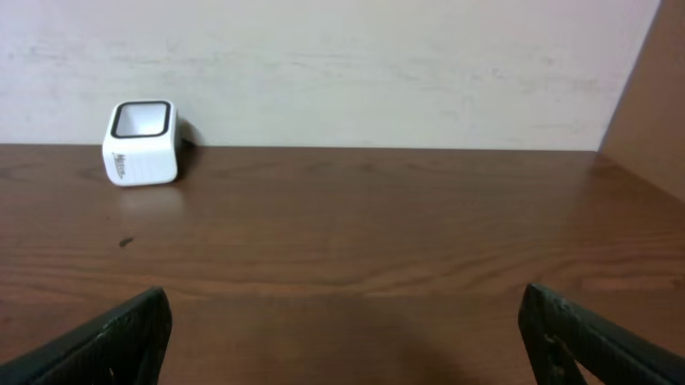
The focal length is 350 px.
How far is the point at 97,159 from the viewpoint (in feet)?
1.770

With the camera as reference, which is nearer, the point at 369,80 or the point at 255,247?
the point at 255,247

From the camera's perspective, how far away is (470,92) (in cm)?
58.2

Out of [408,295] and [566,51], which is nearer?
[408,295]

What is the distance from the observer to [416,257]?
36.8cm

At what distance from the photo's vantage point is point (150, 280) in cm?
32.6

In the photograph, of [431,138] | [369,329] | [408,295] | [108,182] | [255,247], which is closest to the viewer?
[369,329]

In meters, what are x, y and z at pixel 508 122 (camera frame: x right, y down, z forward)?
(0.300, -0.122, 0.612)

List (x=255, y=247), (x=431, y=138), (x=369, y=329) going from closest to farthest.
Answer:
(x=369, y=329) → (x=255, y=247) → (x=431, y=138)

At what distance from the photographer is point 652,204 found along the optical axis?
0.486m

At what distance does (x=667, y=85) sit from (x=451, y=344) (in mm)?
556

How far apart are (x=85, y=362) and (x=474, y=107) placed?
0.625 metres

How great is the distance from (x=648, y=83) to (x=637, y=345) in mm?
691

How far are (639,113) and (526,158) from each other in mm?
185

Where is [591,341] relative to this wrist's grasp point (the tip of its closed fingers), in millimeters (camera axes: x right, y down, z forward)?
(51, -4, -25)

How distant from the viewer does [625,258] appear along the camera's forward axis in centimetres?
38.1

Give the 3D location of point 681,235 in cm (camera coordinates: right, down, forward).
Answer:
(42.0, 5.5, 42.4)

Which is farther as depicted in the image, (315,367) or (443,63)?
(443,63)

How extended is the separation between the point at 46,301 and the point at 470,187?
1.649ft

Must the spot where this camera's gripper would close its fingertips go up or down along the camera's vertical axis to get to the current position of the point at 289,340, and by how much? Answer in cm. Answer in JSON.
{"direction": "down", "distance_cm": 8.5}

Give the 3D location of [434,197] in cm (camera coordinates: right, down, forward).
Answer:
(13.0, 0.9, 47.7)

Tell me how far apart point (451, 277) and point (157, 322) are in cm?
30.4

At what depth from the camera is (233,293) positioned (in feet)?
1.038

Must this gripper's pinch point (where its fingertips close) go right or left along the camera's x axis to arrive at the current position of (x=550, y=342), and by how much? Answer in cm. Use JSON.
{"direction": "right", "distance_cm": 5.1}

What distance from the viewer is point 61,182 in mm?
477

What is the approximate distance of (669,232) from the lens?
1.409 ft

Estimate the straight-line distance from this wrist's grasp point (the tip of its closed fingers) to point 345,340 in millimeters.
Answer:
203
